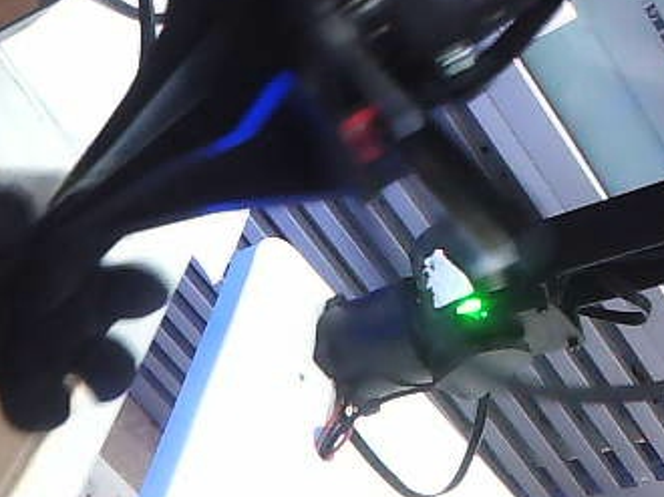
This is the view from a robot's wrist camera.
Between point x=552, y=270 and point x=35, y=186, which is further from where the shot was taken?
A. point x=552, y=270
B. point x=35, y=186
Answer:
A.
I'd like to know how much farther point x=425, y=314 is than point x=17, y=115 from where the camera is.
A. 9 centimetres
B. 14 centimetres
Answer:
A.
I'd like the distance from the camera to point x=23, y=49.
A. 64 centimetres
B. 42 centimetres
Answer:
B.
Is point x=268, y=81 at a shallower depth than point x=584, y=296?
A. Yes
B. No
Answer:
A.
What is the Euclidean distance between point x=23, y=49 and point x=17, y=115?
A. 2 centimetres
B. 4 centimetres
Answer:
B.
